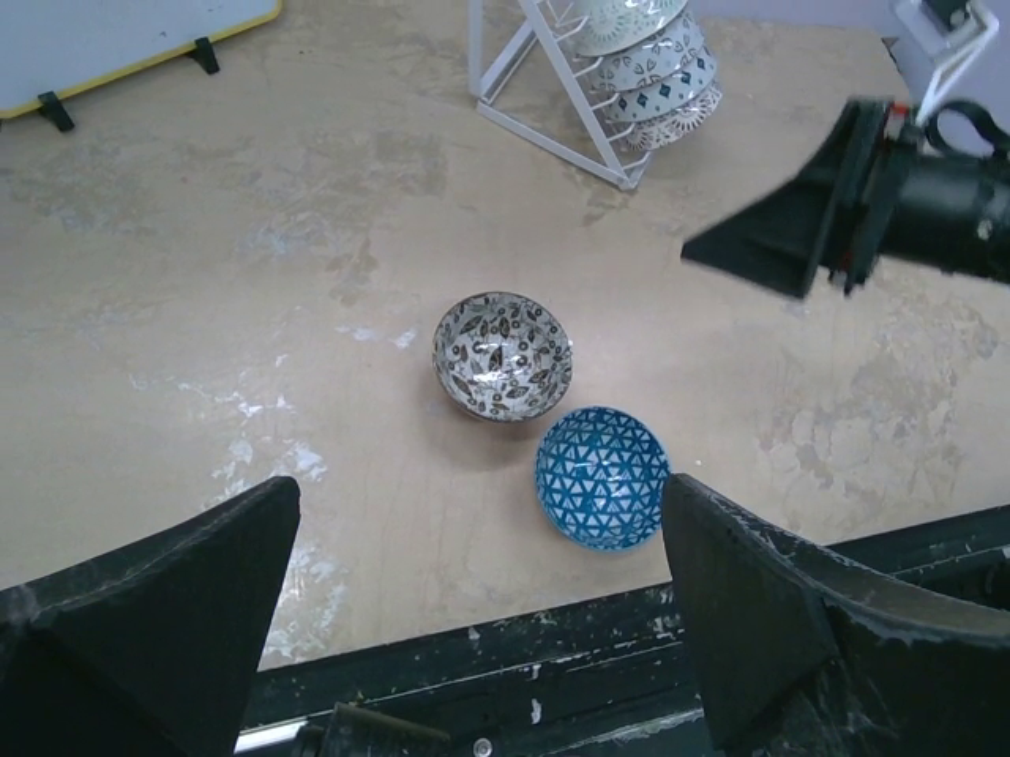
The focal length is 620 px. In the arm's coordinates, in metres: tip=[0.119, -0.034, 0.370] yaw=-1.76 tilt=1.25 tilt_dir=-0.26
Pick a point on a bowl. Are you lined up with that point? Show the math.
Bowl: pixel (502, 350)
Where the gripper would land if lowered straight down: (393, 597)
Gap right in the image ≈ 0.080 m
Gap up in the image ≈ 0.213 m
Image right, in the arm's axes = (cos(yaw), sin(yaw)) = (cos(-1.76), sin(-1.76)) = (-0.188, -0.982)
Image up, in the arm's axes = (-sin(yaw), cos(yaw)) = (0.982, -0.188)
Move = gap right × image right + gap up × image up = 0.080 × (-0.188, -0.982) + 0.213 × (0.982, -0.188) = (0.194, -0.119) m
Goal = tip + move = (0.119, -0.034) + (0.194, -0.119) = (0.313, -0.153) m
Length of the move = √(0.194² + (-0.119)²) = 0.228 m
Lined up (within 0.02 m)? 0.228 ≥ 0.02, so no
